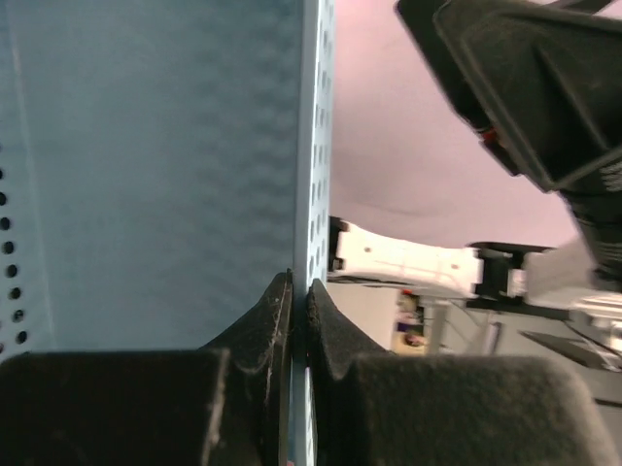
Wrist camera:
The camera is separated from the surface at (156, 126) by 21.5 cm.
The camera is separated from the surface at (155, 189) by 22.2 cm.
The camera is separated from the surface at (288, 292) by 12.0 cm.
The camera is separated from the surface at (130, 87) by 21.3 cm.
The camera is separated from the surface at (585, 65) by 14.3 cm.
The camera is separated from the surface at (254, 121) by 20.6 cm.
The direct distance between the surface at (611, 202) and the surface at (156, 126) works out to 25.8 cm.
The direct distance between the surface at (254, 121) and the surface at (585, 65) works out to 14.8 cm.
